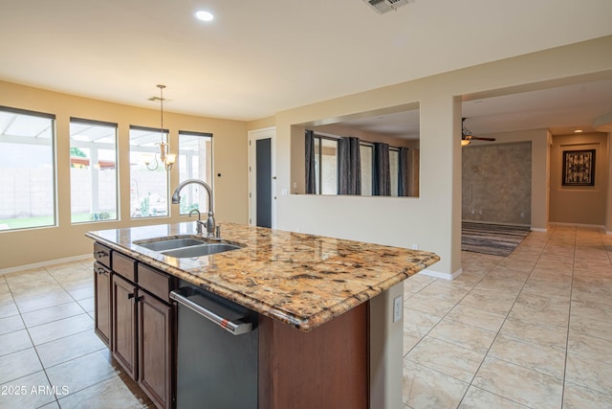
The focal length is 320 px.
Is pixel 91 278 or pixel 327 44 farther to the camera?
pixel 91 278

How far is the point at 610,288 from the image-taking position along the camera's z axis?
3715 mm

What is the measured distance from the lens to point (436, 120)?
411cm

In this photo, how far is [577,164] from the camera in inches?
352

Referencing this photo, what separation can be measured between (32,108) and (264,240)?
15.5 ft

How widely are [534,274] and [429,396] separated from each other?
133 inches

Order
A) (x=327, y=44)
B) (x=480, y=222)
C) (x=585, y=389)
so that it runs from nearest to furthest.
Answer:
(x=585, y=389)
(x=327, y=44)
(x=480, y=222)

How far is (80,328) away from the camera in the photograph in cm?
282

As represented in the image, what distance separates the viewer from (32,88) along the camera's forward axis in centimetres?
460

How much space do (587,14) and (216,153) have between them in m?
5.94

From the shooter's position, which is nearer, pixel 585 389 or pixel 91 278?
pixel 585 389

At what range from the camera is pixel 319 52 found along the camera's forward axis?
11.2 ft

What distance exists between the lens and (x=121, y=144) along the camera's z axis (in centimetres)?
558

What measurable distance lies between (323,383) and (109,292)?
165 centimetres

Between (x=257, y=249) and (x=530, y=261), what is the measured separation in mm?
4966

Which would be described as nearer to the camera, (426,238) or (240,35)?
(240,35)

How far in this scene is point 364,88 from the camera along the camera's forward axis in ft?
15.4

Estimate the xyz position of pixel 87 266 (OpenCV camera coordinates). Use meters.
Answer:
(-3.27, 0.93, 4.79)

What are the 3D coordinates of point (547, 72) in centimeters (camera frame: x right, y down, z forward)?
(252, -138, 334)

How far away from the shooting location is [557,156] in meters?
9.26

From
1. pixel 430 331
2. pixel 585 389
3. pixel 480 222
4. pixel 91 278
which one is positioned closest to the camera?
pixel 585 389

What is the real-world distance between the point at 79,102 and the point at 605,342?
23.0 feet

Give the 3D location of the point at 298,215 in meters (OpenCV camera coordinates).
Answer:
(-0.13, 0.21, 6.00)
